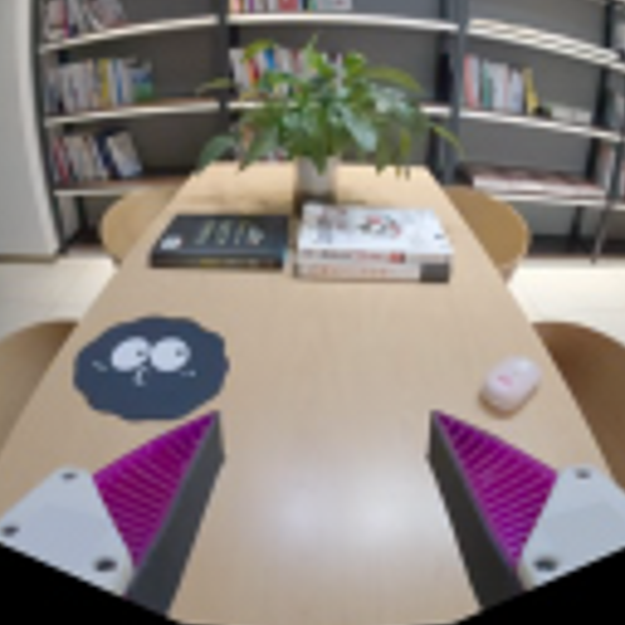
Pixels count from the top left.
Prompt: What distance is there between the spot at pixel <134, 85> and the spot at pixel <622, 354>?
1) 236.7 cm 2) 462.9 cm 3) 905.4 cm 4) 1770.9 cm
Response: 1

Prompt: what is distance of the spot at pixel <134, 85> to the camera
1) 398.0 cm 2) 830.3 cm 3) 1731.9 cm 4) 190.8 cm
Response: 4

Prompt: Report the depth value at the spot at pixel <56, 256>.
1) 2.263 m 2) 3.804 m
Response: 1

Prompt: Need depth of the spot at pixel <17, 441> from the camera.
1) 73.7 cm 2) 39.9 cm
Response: 2

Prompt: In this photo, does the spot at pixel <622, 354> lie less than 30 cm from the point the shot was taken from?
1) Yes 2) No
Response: 2

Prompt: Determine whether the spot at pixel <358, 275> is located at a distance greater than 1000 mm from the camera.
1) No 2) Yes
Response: 1

